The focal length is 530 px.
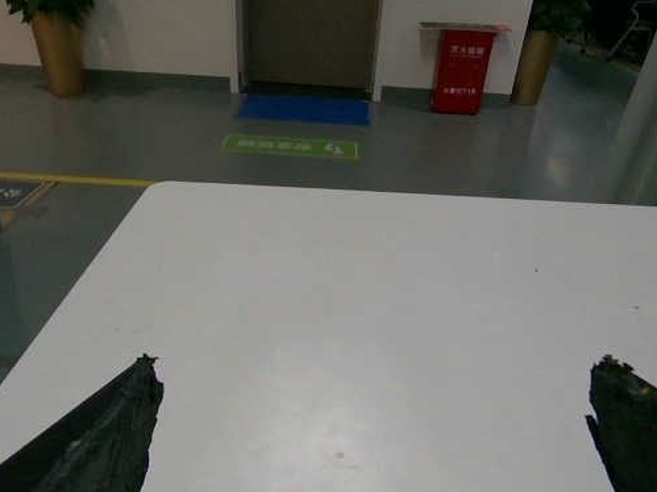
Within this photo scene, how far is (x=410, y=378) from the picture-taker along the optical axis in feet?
1.339

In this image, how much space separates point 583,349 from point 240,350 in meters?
0.298

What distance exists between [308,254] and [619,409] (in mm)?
494

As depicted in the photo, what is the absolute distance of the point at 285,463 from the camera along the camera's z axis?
32.8 cm

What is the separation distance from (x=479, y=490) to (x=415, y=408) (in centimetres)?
7.5

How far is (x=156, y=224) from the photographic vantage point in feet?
2.052

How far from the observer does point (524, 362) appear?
0.435 m

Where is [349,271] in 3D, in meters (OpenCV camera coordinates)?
(0.022, 0.027, 0.551)

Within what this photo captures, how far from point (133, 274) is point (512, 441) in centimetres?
38.1

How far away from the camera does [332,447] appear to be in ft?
1.120

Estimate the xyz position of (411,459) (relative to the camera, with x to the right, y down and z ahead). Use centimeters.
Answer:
(5.4, 13.9, 33.6)

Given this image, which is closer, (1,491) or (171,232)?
(1,491)

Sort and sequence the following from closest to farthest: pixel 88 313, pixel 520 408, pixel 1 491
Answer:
1. pixel 1 491
2. pixel 520 408
3. pixel 88 313

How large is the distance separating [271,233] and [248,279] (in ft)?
0.330

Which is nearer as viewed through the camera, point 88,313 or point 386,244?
point 88,313

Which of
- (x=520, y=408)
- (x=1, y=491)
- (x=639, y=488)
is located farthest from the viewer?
(x=520, y=408)

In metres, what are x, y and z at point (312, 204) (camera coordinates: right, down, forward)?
(-0.021, -0.053, 0.691)

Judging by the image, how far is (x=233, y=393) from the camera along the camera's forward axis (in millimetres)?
383

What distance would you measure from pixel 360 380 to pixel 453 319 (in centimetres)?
12.9

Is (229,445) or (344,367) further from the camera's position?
(344,367)

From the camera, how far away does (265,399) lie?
0.379m

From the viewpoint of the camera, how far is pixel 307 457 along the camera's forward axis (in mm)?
334

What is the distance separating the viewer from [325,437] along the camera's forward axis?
34.9cm
